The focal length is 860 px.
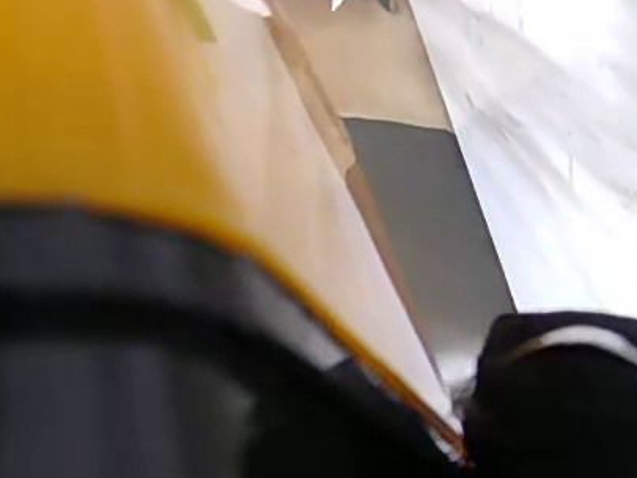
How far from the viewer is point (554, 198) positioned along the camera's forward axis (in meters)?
0.420

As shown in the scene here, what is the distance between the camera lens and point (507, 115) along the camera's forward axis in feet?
1.580

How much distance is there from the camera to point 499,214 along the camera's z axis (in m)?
0.548

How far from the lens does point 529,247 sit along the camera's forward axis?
489 millimetres

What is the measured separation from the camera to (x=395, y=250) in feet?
1.966

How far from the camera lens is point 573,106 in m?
0.360

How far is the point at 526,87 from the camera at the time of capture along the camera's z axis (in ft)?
1.403

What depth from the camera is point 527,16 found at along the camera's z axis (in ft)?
1.323
